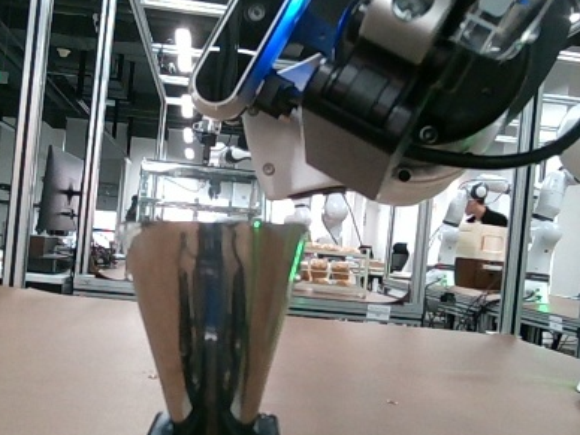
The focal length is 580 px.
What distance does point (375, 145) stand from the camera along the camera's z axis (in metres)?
0.21

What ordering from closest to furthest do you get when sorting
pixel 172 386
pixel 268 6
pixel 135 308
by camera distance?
pixel 172 386, pixel 268 6, pixel 135 308

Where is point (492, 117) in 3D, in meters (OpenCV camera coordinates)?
(0.077, -0.038, 0.229)

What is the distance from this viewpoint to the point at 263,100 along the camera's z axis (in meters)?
0.26

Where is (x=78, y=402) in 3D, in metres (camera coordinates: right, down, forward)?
(-0.194, 0.170, 0.511)

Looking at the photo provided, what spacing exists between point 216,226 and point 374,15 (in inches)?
4.27

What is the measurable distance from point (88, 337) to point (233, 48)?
68.4cm

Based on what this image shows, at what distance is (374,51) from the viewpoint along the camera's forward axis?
0.659 feet

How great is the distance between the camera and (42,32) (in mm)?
1259

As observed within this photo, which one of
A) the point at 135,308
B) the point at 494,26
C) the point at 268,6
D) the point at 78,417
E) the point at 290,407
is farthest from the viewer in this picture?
the point at 135,308

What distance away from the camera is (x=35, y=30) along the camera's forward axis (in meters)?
1.25

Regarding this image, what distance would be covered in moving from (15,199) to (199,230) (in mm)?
1277

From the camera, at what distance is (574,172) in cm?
78.3

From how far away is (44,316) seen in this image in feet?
3.20

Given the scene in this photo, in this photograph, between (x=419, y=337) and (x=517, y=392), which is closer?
(x=517, y=392)

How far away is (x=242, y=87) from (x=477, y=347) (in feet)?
3.31

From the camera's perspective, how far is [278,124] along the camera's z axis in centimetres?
27.7

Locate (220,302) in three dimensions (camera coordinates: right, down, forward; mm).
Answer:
(-14, 18, 118)

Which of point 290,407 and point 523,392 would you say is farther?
point 523,392

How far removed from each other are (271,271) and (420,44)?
0.350 ft

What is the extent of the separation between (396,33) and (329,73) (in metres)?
0.03

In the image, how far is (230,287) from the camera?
0.12 metres

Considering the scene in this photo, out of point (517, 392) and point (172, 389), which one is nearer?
point (172, 389)
